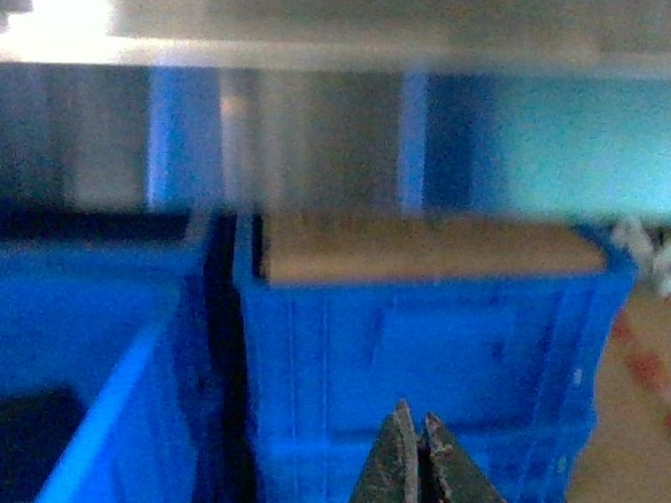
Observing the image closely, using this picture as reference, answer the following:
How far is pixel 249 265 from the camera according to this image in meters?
0.53

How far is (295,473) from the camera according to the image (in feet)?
1.88

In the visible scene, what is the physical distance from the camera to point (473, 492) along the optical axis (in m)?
0.08

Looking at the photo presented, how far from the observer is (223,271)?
0.60 m

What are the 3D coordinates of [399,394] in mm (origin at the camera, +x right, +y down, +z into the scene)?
(55, 123, 552)

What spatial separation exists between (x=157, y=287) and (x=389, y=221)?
8.89 inches

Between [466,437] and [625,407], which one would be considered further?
[625,407]

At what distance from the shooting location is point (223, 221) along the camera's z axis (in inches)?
24.38

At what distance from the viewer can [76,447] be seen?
351mm

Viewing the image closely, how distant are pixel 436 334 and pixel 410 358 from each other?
4.0cm

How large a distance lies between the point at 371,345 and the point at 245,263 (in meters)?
0.12

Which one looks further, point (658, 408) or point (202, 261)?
point (658, 408)

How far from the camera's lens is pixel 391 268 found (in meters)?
0.53

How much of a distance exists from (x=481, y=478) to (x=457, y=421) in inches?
20.34

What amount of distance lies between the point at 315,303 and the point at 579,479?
16.11 inches

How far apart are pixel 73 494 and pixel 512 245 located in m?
0.40

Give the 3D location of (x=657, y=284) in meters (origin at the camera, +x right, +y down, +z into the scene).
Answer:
(0.546, 0.056, 1.090)

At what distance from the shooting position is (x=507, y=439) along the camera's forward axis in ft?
1.90

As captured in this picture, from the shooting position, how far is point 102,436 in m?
0.36

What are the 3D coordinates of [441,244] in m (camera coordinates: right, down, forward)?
(0.093, -0.006, 0.577)

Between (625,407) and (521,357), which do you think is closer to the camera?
(521,357)
